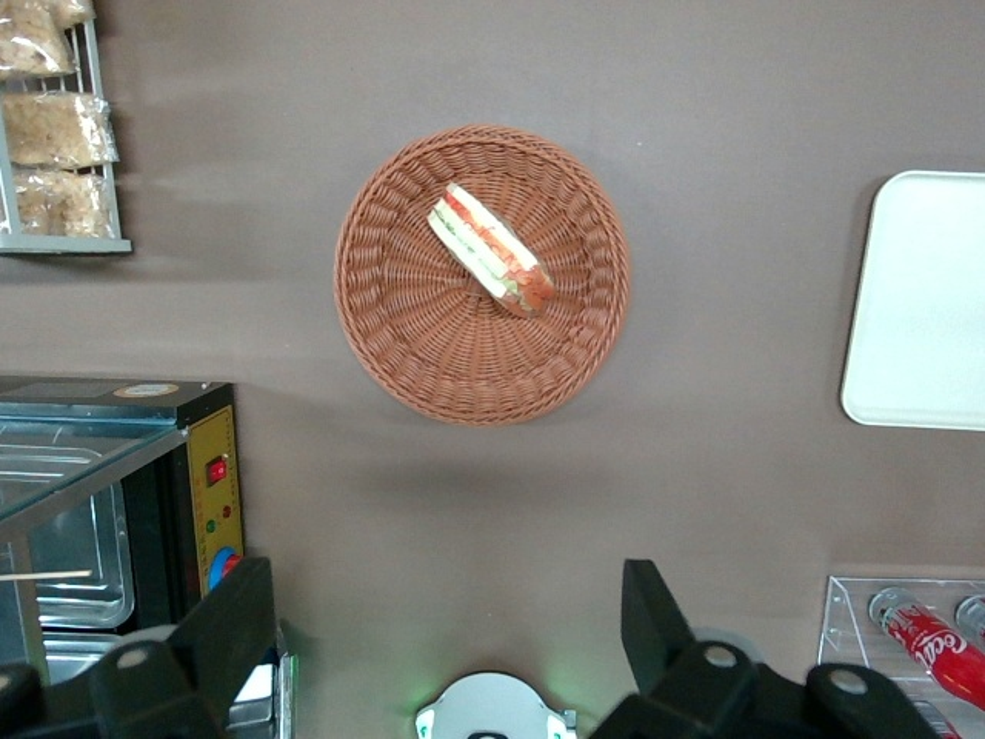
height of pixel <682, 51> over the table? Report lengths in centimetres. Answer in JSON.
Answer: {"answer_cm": 0.0}
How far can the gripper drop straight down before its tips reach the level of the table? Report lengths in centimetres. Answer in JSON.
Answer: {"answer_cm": 50.1}
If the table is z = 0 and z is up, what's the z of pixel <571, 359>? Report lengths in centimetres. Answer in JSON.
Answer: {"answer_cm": 3.2}
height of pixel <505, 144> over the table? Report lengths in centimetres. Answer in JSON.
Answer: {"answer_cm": 5.5}
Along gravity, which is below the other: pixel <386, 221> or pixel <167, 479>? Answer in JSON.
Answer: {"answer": "pixel <386, 221>"}
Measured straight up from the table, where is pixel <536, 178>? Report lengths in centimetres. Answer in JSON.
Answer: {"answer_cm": 2.3}
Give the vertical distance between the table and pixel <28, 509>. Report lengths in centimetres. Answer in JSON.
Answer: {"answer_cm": 30.8}
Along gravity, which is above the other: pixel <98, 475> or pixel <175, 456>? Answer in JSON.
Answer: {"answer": "pixel <98, 475>"}
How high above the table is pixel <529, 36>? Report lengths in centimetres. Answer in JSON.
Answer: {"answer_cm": 0.0}
